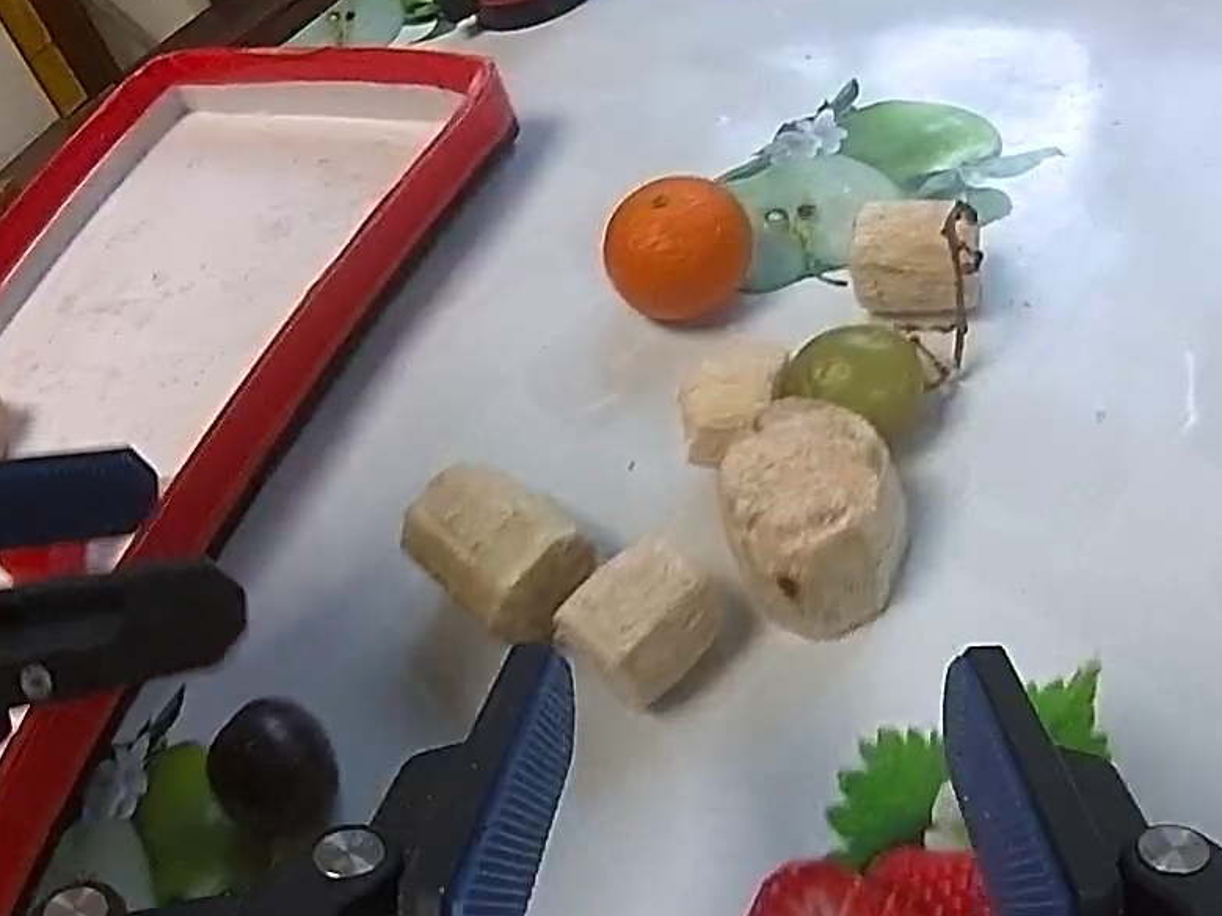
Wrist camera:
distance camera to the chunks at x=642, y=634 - 163 mm
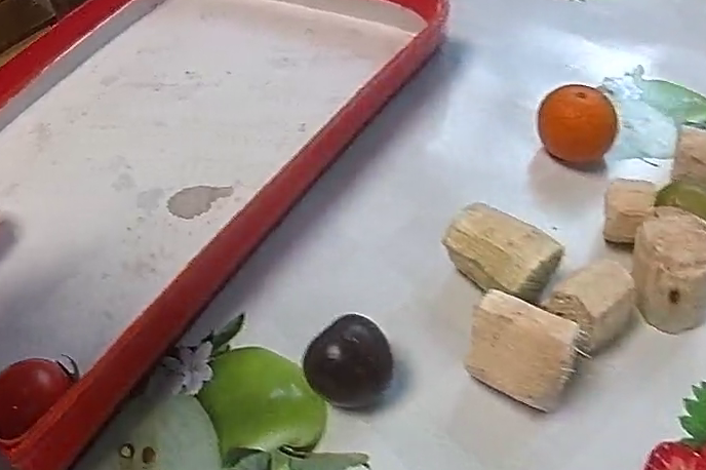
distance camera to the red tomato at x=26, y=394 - 186 mm
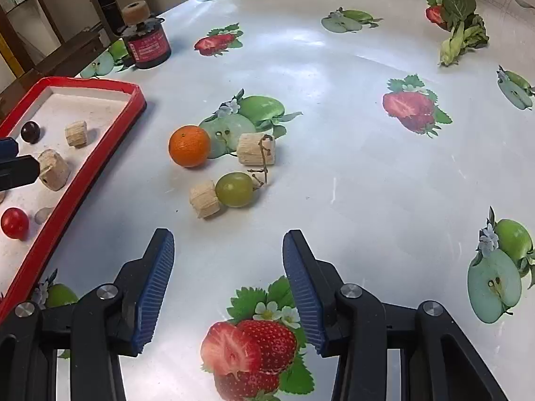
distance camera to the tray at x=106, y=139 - 261 mm
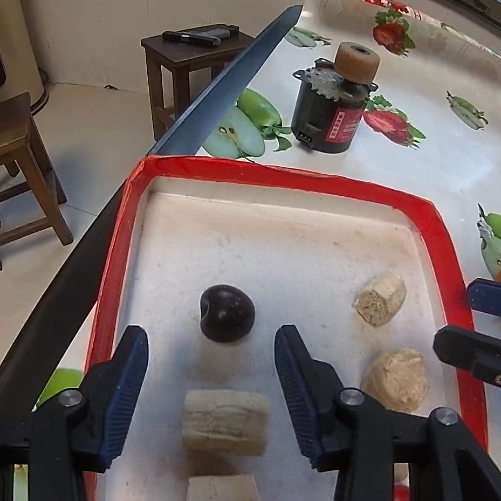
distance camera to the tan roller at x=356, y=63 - 197 mm
